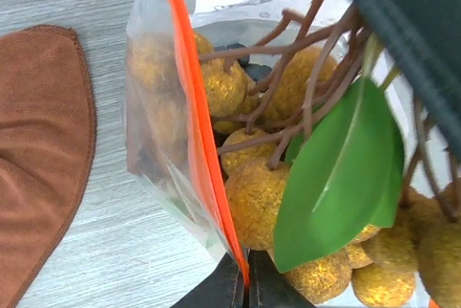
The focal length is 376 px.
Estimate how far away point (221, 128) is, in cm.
15.0
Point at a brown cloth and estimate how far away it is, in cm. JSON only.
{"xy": [12, 168], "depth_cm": 30.3}
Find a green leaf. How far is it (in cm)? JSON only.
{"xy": [342, 180], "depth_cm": 9.4}
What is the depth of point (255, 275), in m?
0.11
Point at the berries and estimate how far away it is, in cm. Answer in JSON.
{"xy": [255, 201], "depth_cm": 11.5}
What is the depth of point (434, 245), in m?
0.10
